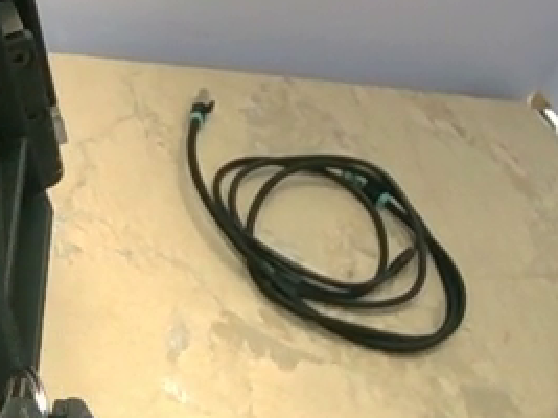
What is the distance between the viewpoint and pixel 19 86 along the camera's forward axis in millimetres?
188

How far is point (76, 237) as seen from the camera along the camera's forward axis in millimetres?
591

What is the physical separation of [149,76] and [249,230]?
0.593 ft

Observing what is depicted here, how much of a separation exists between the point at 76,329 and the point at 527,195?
17.90 inches

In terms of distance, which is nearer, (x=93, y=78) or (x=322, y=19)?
(x=93, y=78)

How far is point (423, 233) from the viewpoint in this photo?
72.5 cm

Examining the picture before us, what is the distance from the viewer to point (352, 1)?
837mm

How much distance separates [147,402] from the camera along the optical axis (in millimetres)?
522

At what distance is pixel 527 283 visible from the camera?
29.49 inches

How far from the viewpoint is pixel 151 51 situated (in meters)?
0.791

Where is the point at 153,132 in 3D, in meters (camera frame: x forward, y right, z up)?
(0.702, -0.098, 0.059)

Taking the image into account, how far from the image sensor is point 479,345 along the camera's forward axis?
0.675 m

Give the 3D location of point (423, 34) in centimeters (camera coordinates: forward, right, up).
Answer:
(89.4, 12.6, 16.1)

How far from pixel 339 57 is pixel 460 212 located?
19.2cm

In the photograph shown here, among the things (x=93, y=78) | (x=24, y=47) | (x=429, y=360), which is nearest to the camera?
(x=24, y=47)

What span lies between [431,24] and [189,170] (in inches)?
12.78

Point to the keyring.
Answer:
(34, 391)

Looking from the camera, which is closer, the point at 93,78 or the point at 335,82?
the point at 93,78
